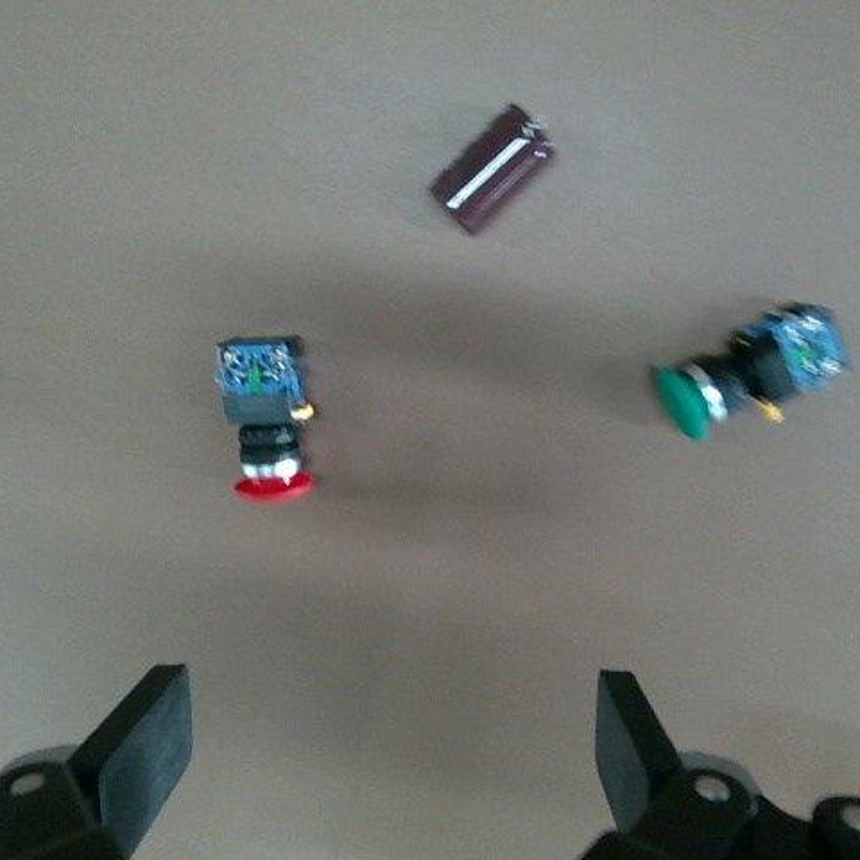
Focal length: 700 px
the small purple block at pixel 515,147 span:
52 millimetres.
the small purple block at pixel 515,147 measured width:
28 millimetres.
